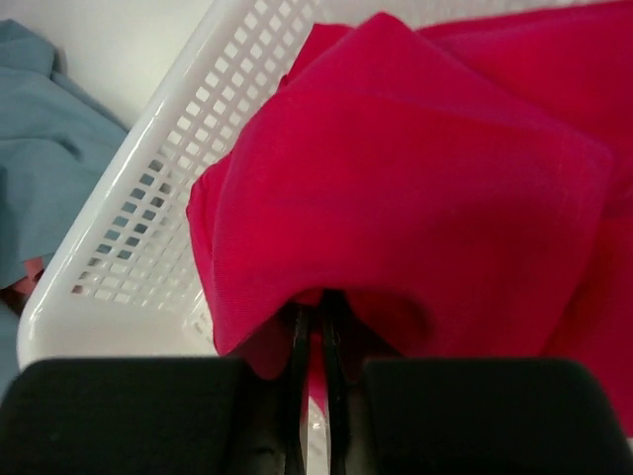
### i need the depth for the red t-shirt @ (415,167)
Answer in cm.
I'd say 14.0 cm.

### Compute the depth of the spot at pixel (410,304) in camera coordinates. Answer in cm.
It's 12.6 cm away.

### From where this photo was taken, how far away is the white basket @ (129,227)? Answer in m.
0.247 m, roughly.

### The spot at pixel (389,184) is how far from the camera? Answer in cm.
13.7 cm, roughly.

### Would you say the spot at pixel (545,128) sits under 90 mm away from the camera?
no

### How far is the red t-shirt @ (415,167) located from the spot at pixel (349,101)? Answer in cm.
It comes to 3.4 cm.

